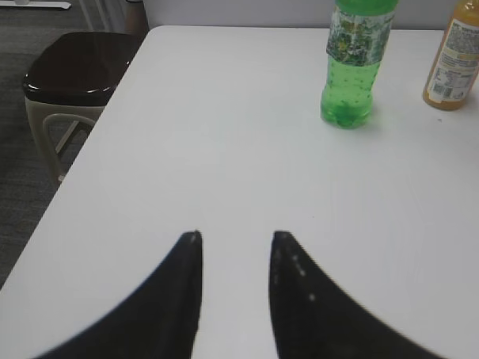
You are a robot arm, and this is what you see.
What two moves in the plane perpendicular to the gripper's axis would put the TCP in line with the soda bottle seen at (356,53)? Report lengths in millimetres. right: 128; up: 32
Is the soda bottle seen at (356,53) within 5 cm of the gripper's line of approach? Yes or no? No.
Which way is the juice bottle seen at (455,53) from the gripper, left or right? right
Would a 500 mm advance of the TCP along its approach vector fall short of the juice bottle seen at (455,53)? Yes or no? No.
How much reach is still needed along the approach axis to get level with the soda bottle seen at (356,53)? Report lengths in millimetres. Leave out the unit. 312
